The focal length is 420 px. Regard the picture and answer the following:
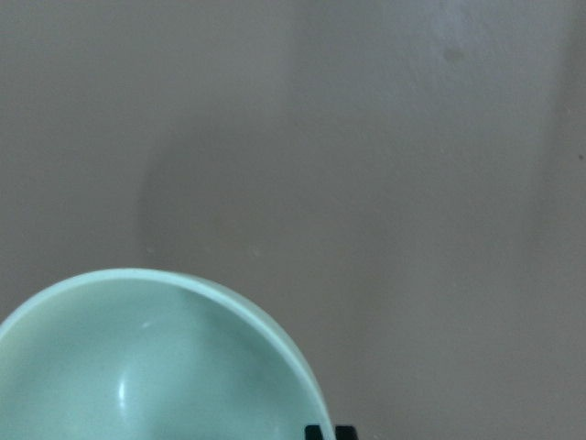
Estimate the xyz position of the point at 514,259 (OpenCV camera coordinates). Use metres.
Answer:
(0.147, 0.028, 0.283)

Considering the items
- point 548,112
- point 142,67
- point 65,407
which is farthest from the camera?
point 142,67

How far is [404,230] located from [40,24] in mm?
318

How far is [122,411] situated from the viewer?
19.9cm

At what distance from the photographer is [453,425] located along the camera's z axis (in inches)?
11.37

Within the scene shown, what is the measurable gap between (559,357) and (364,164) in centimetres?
18.2

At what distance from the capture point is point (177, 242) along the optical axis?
1.030 feet

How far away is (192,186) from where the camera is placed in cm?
31.2

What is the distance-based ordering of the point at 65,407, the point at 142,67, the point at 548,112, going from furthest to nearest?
the point at 142,67
the point at 548,112
the point at 65,407

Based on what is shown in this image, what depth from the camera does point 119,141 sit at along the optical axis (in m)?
0.32

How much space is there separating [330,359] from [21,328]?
0.631ft

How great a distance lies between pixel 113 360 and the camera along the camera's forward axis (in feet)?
0.65

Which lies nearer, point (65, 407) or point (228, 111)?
point (65, 407)

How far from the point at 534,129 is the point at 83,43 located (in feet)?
1.09

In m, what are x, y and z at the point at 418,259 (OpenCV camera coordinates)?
(0.086, 0.028, 0.291)

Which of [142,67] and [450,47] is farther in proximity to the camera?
[142,67]

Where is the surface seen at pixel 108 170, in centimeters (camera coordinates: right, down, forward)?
(-14.1, -3.6, 32.1)

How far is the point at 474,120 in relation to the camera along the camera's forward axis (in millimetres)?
286

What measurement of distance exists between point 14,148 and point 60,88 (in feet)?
0.20

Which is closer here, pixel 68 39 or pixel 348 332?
pixel 348 332

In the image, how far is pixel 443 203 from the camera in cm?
28.9

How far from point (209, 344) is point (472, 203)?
0.638ft

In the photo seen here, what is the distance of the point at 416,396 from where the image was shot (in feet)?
0.96
